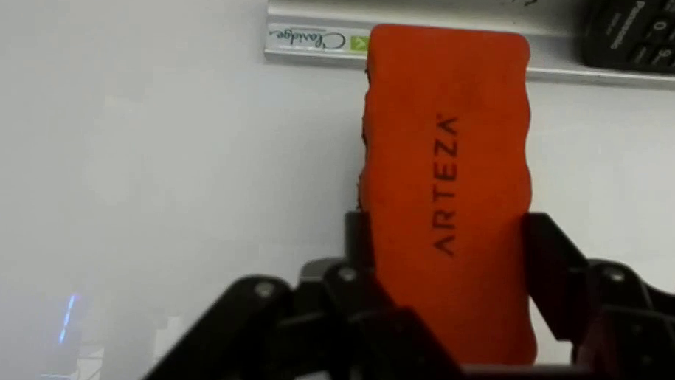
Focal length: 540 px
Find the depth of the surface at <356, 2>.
The camera is 25.7 cm from the surface at <356, 2>.
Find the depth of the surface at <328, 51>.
The camera is 25.4 cm from the surface at <328, 51>.
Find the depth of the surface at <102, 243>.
The camera is 22.2 cm from the surface at <102, 243>.
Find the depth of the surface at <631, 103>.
The camera is 27.2 cm from the surface at <631, 103>.
